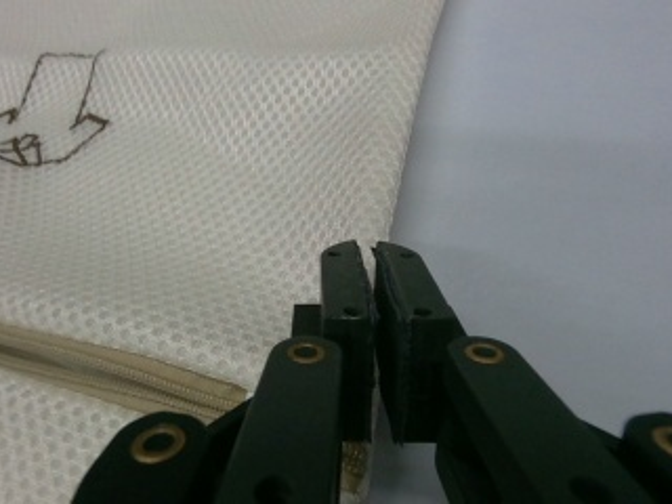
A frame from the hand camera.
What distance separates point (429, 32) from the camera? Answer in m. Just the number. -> 0.176
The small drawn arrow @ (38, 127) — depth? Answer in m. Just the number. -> 0.189
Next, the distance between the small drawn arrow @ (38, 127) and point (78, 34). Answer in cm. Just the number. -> 5.9
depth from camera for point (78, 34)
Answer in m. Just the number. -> 0.216
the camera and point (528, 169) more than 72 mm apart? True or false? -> true
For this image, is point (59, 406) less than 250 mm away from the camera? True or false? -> true
